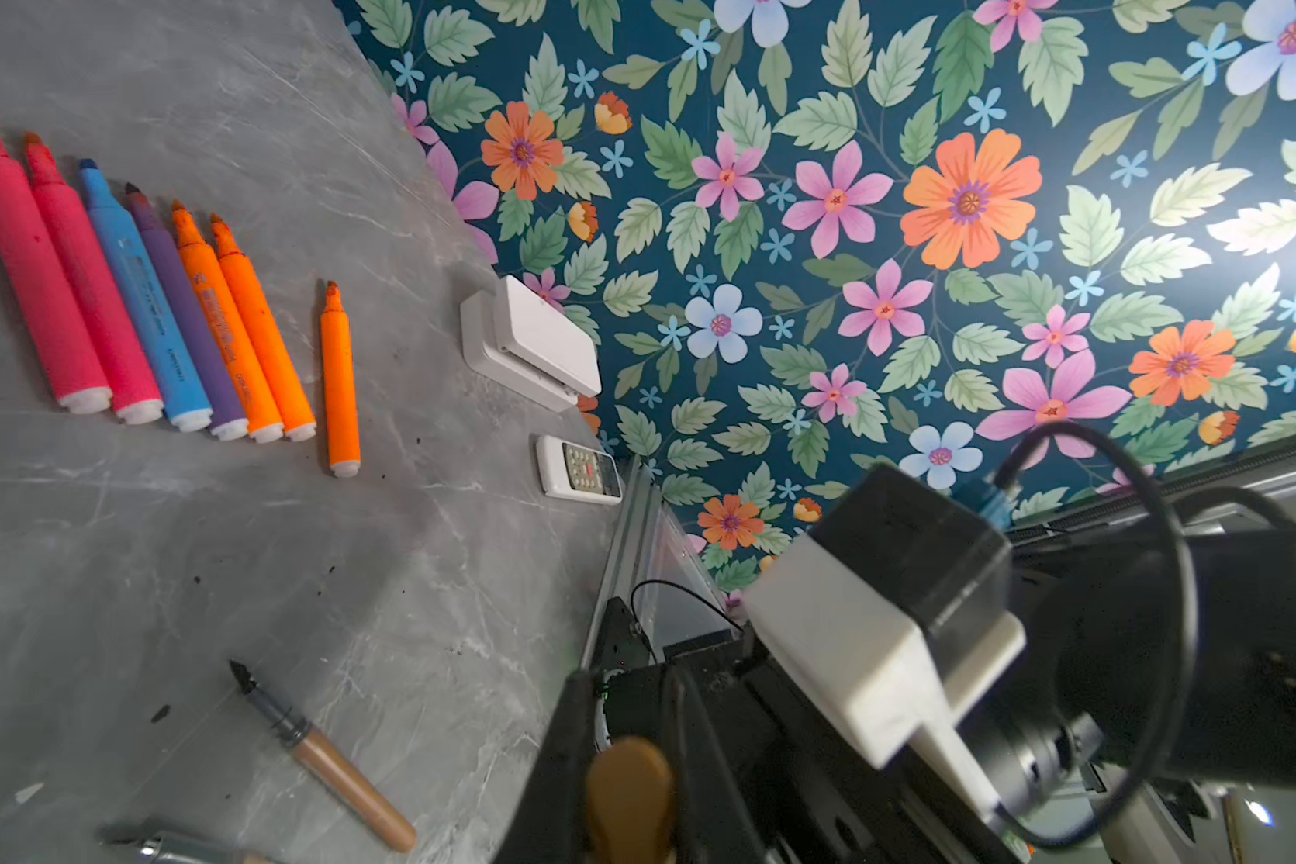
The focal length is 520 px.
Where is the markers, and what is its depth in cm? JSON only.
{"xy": [160, 296], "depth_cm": 23.6}
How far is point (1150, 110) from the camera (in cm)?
44.9
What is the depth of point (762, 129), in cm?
50.9
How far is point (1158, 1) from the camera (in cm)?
41.9
